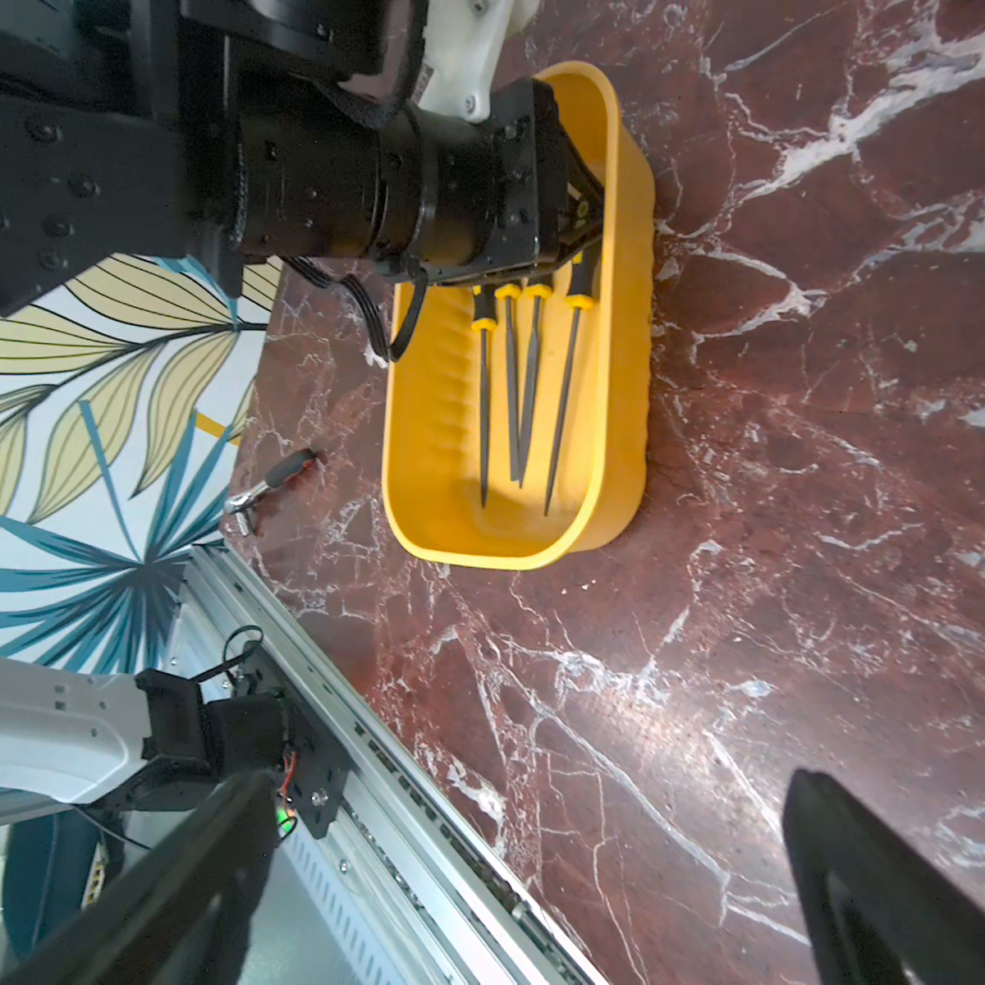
Query: how much further does the gripper need to advance to be level with the yellow tray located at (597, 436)
Answer in cm.
Result: roughly 16.9 cm
Query: What is the lateral distance, with direction, from the gripper tips to the yellow tray in cm?
Result: right: 3.0 cm
